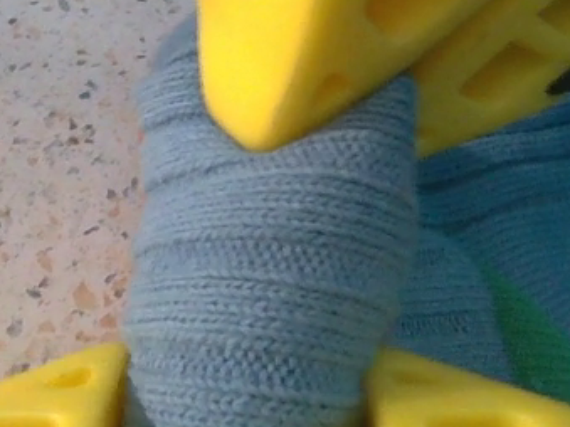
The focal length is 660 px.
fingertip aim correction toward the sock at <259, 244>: 0.2 centimetres to the right and 2.7 centimetres up
